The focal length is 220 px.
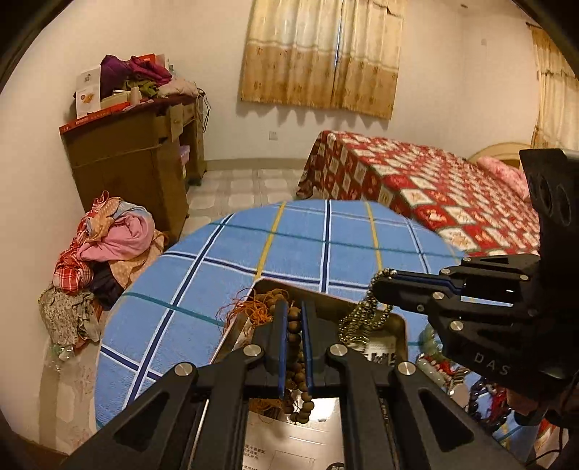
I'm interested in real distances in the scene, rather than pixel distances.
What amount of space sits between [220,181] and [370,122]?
160.7 cm

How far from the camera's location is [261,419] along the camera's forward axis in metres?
0.141

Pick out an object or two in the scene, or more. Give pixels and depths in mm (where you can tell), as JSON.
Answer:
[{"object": "wooden desk", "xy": [137, 159], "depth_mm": 775}, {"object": "open box", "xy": [392, 327], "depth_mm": 193}, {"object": "brown wooden bead necklace", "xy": [295, 355]}, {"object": "bed", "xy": [434, 191], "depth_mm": 574}, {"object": "brass-coloured metal chain", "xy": [363, 319]}, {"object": "blue checked tablecloth", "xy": [289, 246], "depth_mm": 306}]

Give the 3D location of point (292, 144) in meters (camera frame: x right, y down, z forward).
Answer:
(0.006, -1.027, 2.015)

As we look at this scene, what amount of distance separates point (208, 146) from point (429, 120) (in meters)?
2.399

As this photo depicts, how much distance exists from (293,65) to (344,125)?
80.7 centimetres

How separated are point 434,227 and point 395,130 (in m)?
2.116

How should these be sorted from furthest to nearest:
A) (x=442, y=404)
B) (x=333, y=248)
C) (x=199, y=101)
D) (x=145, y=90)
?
(x=199, y=101) → (x=145, y=90) → (x=333, y=248) → (x=442, y=404)

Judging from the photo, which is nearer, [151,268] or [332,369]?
[332,369]

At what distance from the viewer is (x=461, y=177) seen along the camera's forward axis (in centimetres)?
86.8

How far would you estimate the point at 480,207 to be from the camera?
0.573 metres

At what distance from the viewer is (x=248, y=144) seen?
193.7 centimetres

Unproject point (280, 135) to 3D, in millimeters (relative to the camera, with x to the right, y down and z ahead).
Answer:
(-108, -1087, 1929)

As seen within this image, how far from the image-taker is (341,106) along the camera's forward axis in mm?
1681

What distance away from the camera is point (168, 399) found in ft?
0.174

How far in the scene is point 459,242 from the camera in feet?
1.293

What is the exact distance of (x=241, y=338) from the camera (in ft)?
0.550

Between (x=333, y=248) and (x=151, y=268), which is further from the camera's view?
(x=333, y=248)
